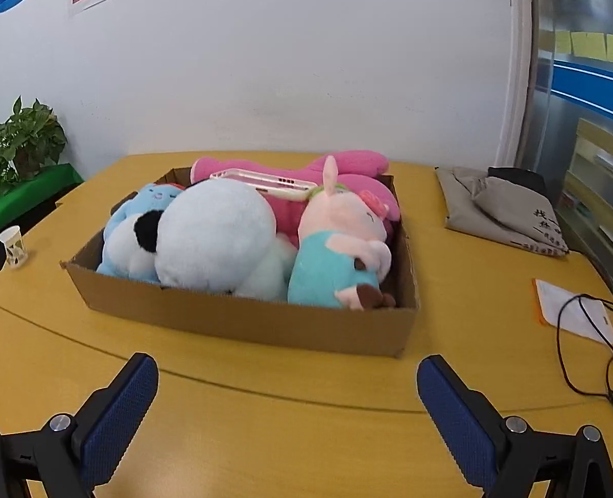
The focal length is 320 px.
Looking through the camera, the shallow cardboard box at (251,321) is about 12.6 inches away.
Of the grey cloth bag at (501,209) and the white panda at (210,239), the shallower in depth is the white panda.
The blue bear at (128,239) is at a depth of 14.1 inches.
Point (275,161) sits 33.5 inches from the camera.
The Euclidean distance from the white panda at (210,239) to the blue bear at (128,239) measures 5.5 inches.
